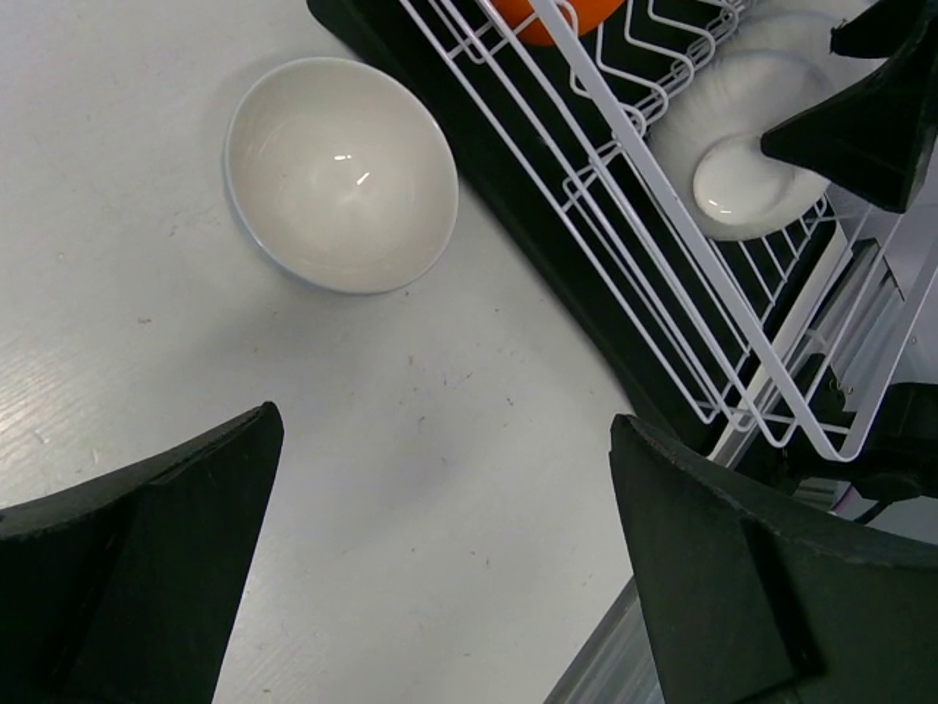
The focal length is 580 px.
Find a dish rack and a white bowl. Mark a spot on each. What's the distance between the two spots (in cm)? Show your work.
Dish rack: pixel (783, 316), depth ≈ 48.3 cm
White bowl: pixel (340, 169), depth ≈ 32.9 cm
Gap across the image ≈ 34.9 cm
Depth gap = 48.3 - 32.9 = 15.4 cm
Total distance = √(gap across the image² + depth gap²) = √(34.9² + 15.4²) = 38.1 cm
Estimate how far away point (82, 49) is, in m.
0.278
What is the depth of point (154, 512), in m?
0.090
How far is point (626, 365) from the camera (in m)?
0.392
